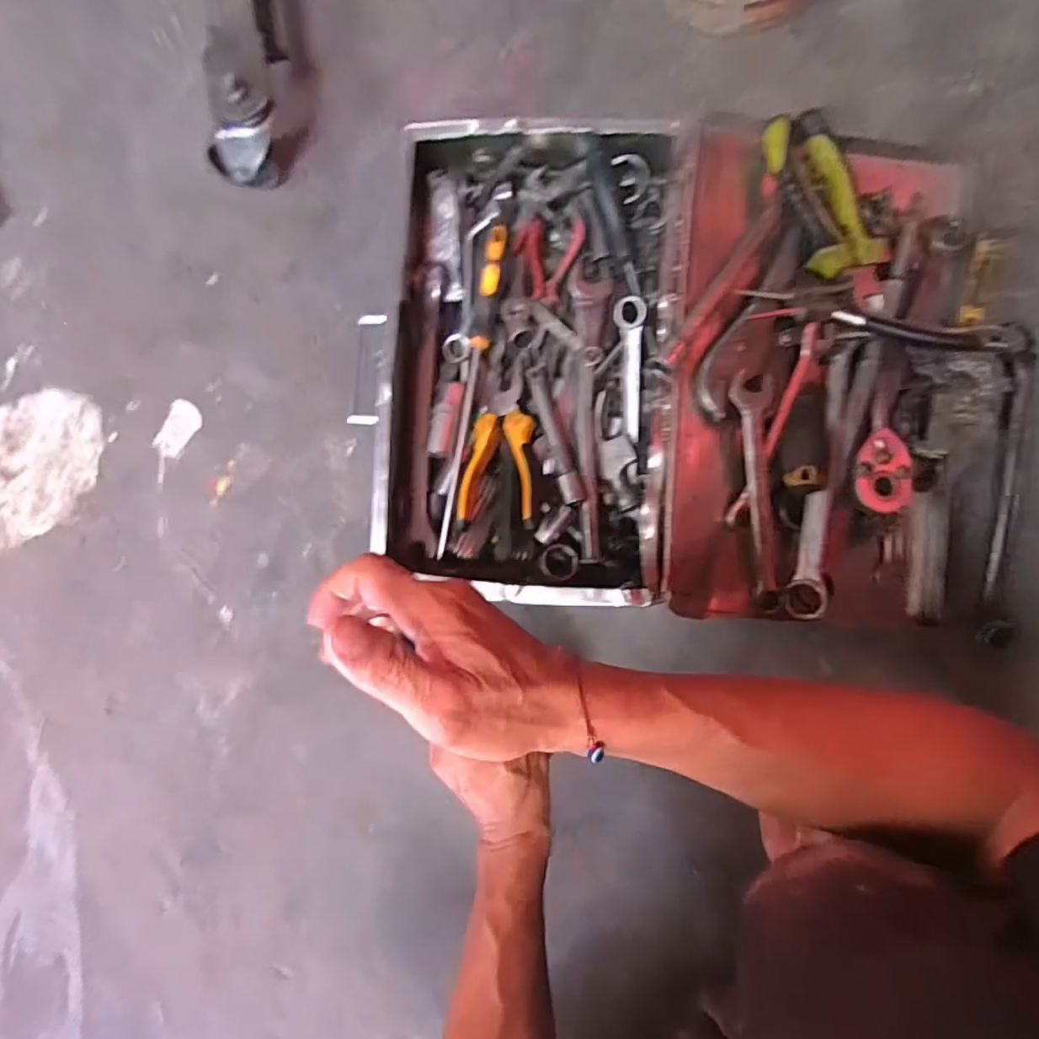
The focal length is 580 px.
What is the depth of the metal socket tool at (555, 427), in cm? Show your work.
Opposite edges: (531, 366), (576, 505)
Real span across the view ~ 12.7 cm
Apparent span = sqrt((576 - 531)**2 + (505 - 366)**2) = 146 px
Depth = focal length * real span / apparent span = 580 * 12.7 / 146 = 50.5 cm
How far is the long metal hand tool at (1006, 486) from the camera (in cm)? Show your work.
Opposite edges: (1019, 324), (996, 648)
Real span across the view ~ 27.6 cm
Apparent span = sqrt((1019 - 996)**2 + (648 - 324)**2) = 325 px
Depth = focal length * real span / apparent span = 580 * 27.6 / 325 = 49.3 cm
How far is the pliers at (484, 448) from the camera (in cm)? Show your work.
Opposite edges: (521, 382), (520, 514)
Real span across the view ~ 11.4 cm
Apparent span = sqrt((521 - 520)**2 + (514 - 382)**2) = 132 px
Depth = focal length * real span / apparent span = 580 * 11.4 / 132 = 50.1 cm
